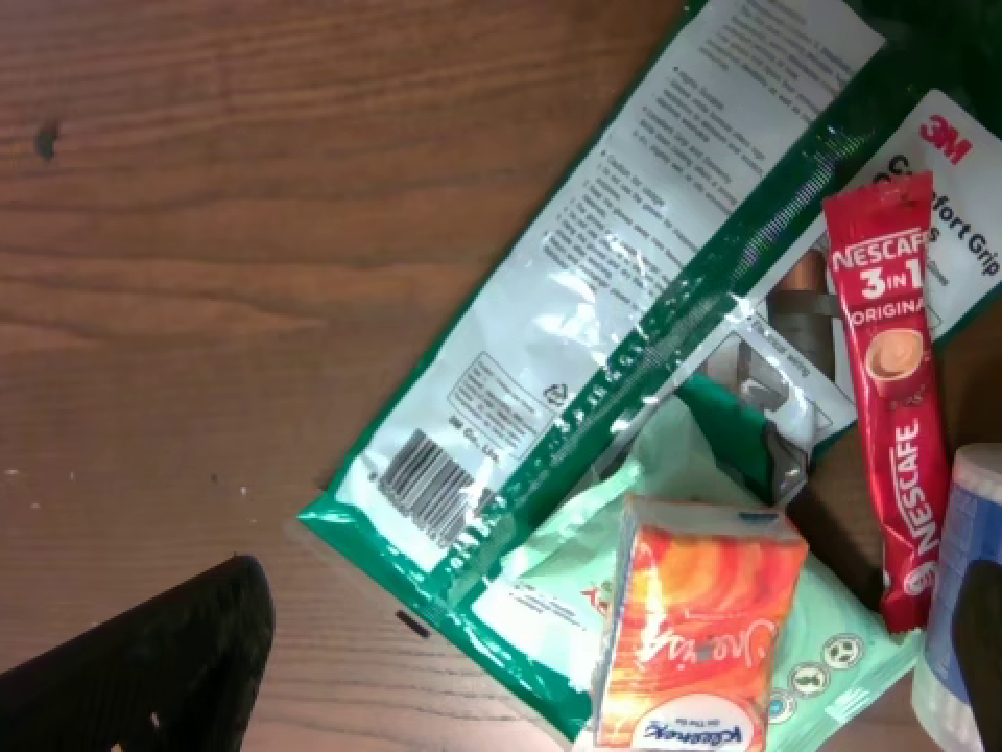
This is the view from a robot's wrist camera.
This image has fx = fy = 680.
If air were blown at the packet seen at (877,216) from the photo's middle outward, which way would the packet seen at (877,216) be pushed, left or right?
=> right
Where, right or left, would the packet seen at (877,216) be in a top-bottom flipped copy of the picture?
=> right
